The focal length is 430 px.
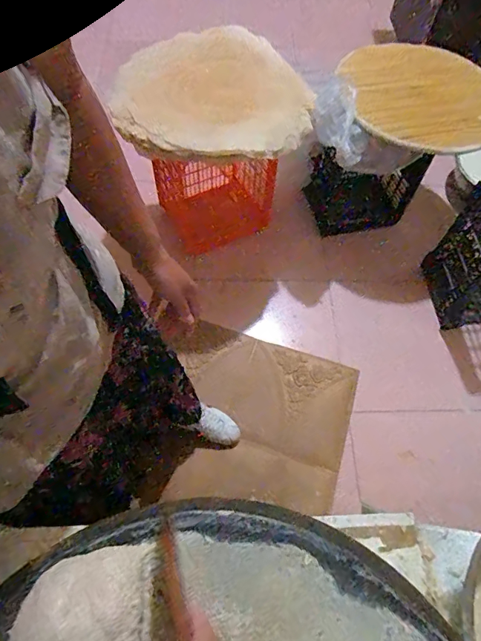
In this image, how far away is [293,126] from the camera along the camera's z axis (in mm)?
1159

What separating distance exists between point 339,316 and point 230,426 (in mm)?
539

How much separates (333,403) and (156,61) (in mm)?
1099

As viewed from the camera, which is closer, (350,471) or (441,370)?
(350,471)

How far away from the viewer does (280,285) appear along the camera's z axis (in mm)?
1476

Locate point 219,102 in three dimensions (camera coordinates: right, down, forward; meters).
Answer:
(-0.059, -0.615, 1.207)

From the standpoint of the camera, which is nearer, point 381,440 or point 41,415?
point 41,415

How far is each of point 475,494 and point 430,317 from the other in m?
0.553

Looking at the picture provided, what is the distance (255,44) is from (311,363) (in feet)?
2.972

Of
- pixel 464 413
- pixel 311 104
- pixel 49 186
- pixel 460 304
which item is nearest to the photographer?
pixel 49 186

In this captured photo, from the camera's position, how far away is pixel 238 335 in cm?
137.8

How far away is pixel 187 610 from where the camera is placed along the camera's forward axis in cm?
31.6

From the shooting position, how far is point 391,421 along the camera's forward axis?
1.288m

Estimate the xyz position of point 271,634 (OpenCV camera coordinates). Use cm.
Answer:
(2.6, 26.8, 36.6)

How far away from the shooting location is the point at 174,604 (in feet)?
1.043

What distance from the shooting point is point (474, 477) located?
118.3 centimetres

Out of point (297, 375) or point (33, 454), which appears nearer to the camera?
point (33, 454)

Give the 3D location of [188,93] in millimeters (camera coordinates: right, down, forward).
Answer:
(-146, -643, 1212)

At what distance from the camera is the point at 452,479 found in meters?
1.190

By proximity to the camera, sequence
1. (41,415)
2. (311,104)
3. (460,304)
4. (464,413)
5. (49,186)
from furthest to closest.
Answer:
(460,304) → (464,413) → (311,104) → (41,415) → (49,186)

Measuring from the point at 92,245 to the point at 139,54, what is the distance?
876mm

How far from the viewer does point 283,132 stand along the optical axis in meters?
1.171

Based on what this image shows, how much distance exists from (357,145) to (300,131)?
159mm
